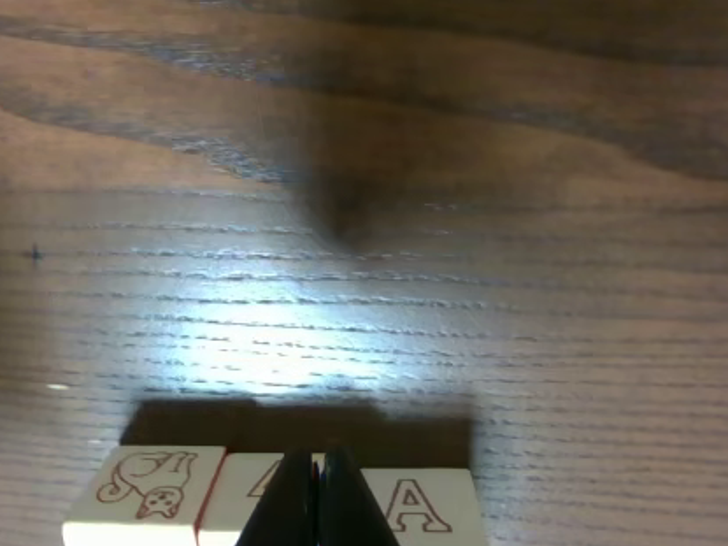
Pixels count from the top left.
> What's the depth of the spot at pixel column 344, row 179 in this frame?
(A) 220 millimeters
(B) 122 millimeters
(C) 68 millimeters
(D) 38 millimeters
B
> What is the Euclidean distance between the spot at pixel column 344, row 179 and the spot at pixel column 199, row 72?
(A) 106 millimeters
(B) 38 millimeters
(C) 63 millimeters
B
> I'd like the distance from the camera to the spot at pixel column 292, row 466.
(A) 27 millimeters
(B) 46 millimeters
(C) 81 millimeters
C
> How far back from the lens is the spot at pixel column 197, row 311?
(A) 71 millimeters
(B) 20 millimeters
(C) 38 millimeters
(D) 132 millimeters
D
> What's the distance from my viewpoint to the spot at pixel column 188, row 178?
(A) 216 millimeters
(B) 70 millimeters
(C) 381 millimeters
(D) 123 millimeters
D
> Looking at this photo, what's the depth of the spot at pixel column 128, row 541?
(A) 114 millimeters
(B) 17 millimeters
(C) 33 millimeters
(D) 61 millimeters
A
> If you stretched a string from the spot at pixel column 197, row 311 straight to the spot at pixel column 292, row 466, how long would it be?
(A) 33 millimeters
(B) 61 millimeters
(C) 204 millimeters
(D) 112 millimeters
B
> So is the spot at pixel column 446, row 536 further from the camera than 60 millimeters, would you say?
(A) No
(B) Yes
B
